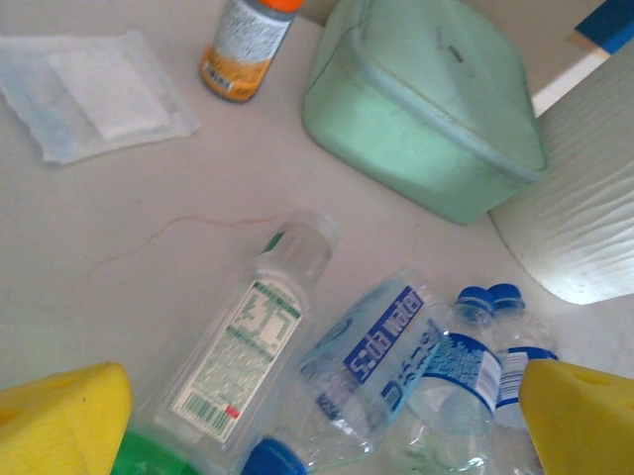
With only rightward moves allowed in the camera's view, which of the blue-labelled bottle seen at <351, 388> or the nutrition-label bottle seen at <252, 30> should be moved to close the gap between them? the nutrition-label bottle
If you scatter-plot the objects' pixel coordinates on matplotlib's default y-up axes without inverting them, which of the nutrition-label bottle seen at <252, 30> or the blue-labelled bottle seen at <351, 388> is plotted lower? the nutrition-label bottle
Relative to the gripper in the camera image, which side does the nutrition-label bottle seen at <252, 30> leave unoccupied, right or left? right
